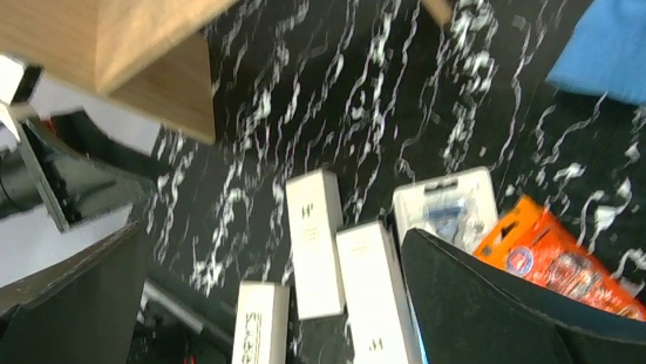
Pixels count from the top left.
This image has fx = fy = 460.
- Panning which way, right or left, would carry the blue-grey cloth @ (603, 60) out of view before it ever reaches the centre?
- left
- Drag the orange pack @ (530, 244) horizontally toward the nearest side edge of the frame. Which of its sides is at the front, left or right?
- right
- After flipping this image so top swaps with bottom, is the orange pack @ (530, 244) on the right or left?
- right
